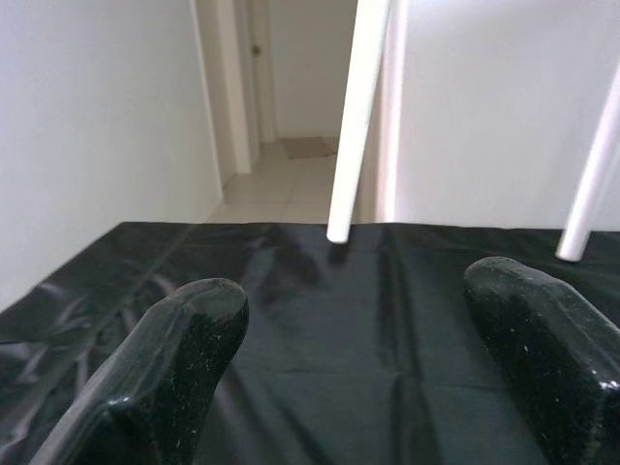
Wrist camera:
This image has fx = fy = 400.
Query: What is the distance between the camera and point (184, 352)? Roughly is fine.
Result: Roughly 3 inches.
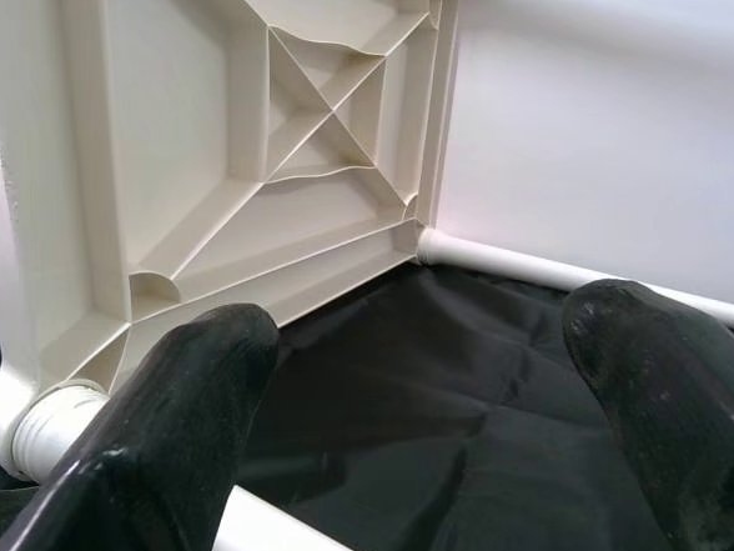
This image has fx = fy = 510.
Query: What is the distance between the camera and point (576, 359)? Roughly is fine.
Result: Roughly 4 inches.
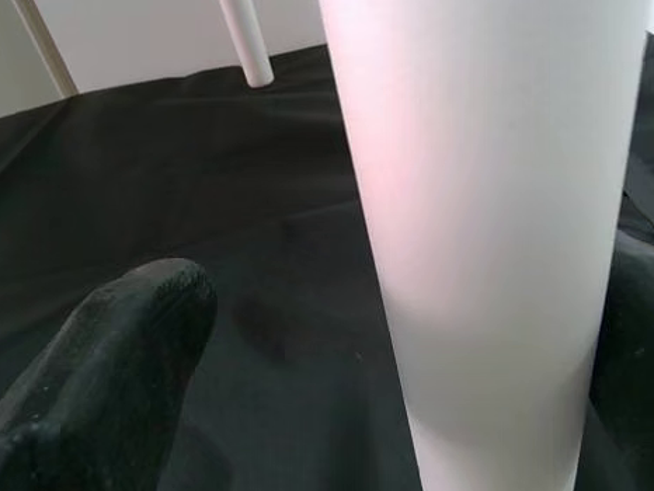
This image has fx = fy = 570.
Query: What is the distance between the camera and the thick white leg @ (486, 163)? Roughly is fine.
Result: Roughly 2 inches.
